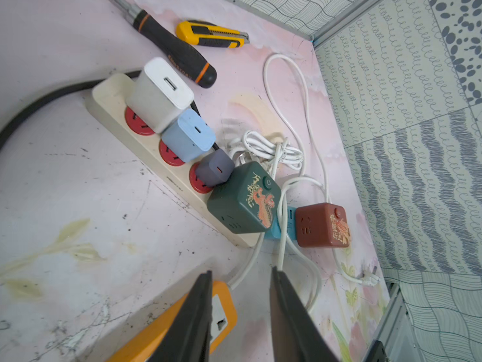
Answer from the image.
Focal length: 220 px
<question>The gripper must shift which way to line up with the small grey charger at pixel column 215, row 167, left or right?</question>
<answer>Pretty sure it's left.</answer>
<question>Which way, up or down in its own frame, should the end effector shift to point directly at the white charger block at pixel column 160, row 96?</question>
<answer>The gripper should go up.</answer>
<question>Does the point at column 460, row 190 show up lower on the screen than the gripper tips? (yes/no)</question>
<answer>No.</answer>
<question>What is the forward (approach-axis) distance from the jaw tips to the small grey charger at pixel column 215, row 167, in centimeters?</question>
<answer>14.7 cm or so.</answer>
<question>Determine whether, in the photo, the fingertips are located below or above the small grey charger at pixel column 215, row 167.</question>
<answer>The fingertips appear below the small grey charger at pixel column 215, row 167 in the photo.</answer>
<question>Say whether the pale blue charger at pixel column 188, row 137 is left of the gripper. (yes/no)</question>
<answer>Yes.</answer>
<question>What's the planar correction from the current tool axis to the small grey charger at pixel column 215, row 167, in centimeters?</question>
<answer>Move the gripper 2.8 cm left and 2.4 cm down.</answer>
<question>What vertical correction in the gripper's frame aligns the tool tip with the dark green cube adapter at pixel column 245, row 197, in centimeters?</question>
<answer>It's 4.1 cm down.</answer>
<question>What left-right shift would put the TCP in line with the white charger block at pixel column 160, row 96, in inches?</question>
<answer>Probably 2.8 in left.</answer>
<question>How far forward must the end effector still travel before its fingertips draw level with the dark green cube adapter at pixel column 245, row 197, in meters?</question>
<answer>It's 0.119 m.</answer>
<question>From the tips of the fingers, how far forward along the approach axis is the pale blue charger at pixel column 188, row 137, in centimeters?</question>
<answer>Roughly 14.0 cm.</answer>
